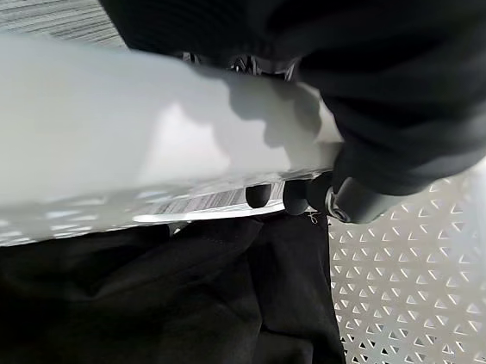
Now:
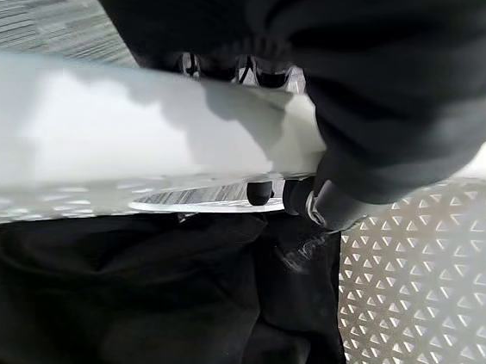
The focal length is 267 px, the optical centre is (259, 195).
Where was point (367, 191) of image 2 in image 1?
on the gripper
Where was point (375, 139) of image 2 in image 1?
on the gripper
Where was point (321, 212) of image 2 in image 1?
on the gripper
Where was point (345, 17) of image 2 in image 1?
on the gripper
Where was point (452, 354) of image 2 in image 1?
out of view
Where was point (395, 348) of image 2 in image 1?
out of view
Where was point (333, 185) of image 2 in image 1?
on the gripper
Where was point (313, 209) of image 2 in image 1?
on the gripper
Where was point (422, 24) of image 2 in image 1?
on the gripper
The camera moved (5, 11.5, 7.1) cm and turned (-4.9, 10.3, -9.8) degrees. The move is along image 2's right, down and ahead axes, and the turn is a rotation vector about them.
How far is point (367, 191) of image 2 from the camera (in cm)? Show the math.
In image 1: it moves with the camera, so can't triangulate
Depth by eye ≈ 8.2 cm
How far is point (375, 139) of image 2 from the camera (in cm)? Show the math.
In image 1: it moves with the camera, so can't triangulate
Depth by eye ≈ 6.0 cm
